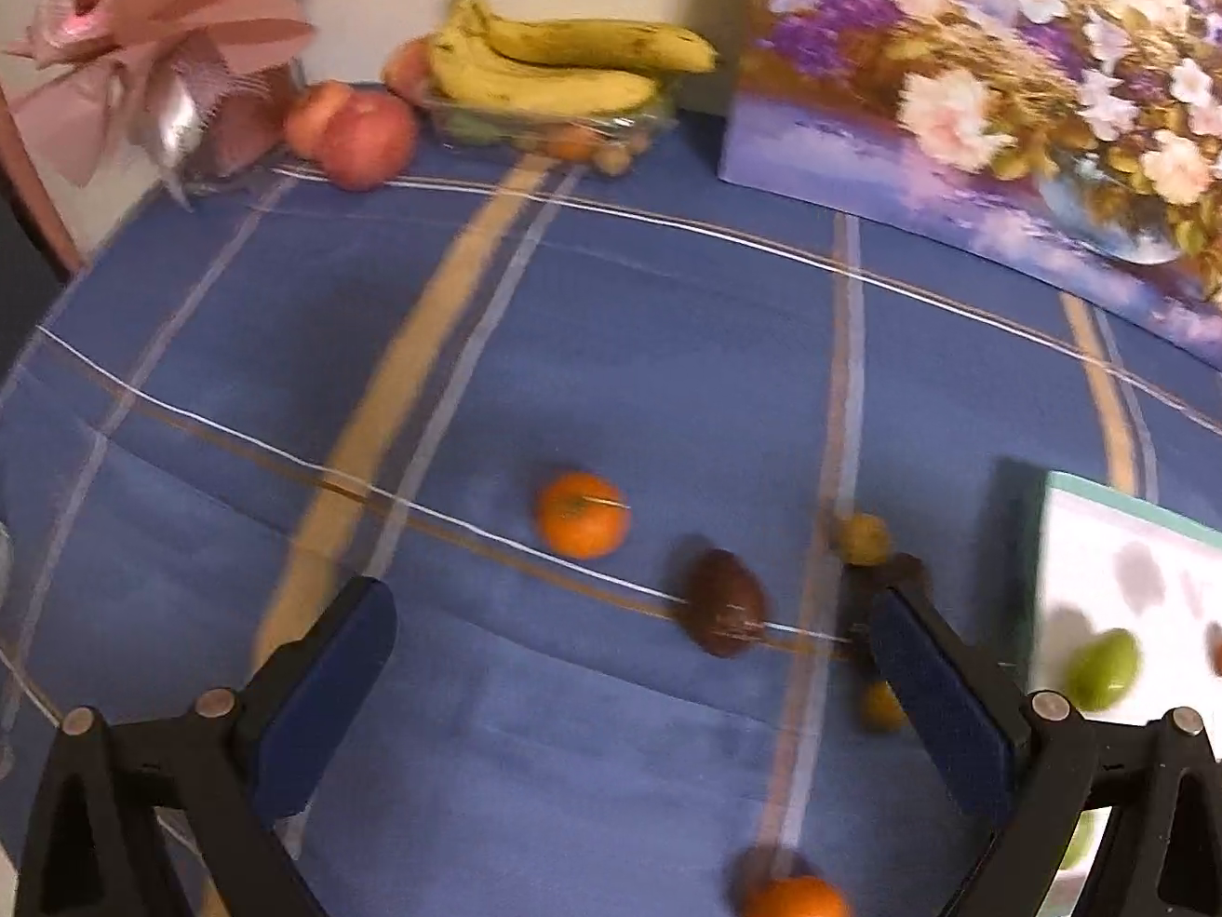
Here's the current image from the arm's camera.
Should the red apple be moved right or left so that it lands in the horizontal middle of the photo? Right.
Compared with the red apple, is the dark round fruit seen at column 722, row 603 farther from the camera or closer to it? Closer.
To get the dark round fruit seen at column 722, row 603 to the red apple, which way does it have to go in the frame: down or up? Up.
Locate the dark round fruit seen at column 722, row 603 first; is the red apple on its left or right side in the image? Left.
In the robot's view, is the dark round fruit seen at column 722, row 603 narrower than 7 cm? Yep.
